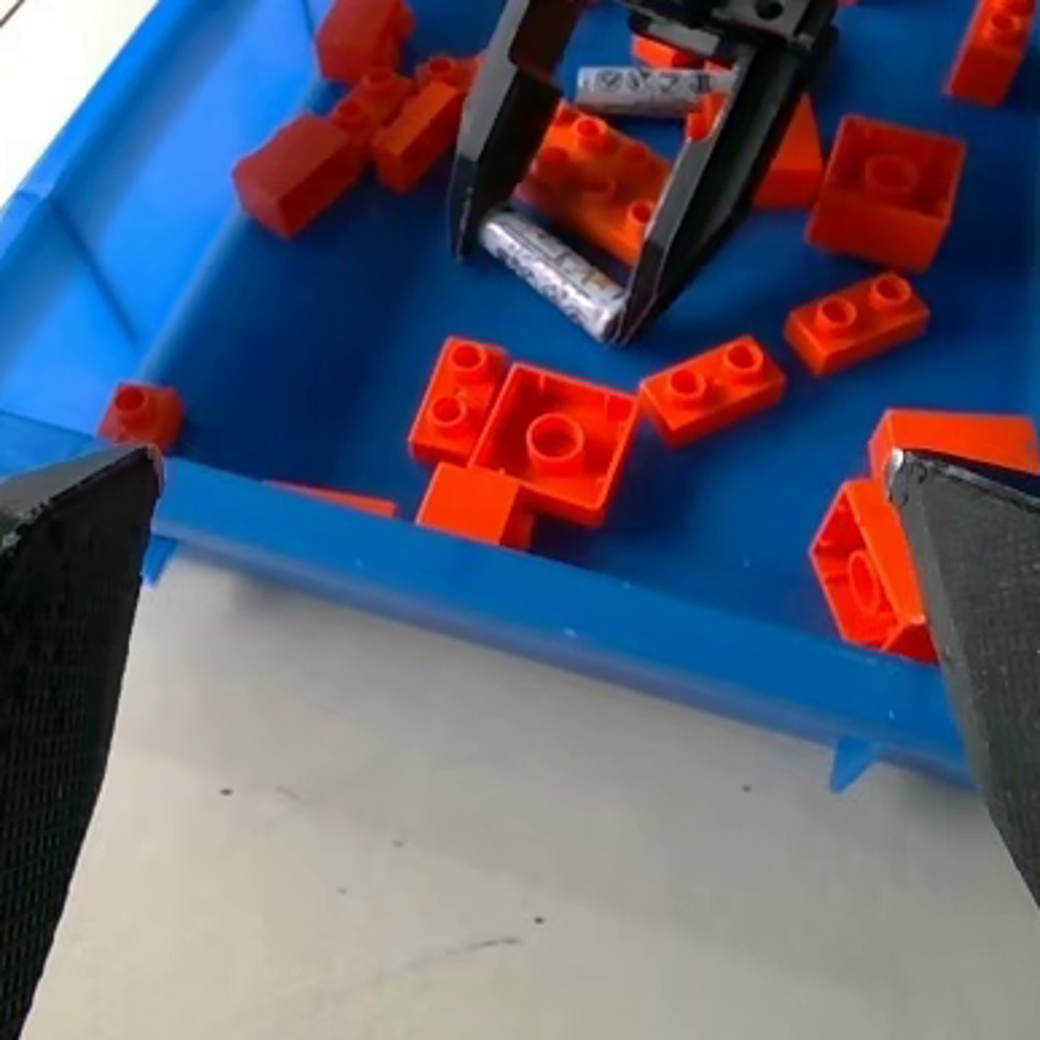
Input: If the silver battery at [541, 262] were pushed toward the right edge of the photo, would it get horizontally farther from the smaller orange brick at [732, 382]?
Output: no
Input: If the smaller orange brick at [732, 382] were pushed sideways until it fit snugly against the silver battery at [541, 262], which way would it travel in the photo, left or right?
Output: left
